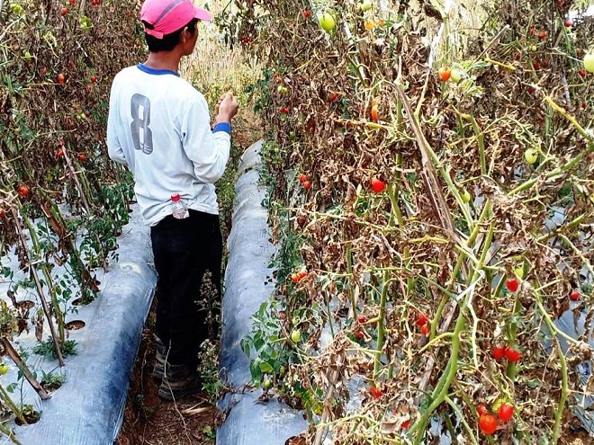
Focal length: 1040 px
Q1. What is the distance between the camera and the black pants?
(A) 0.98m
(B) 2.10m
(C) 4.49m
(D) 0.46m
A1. (C)

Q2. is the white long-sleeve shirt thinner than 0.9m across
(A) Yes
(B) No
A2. (A)

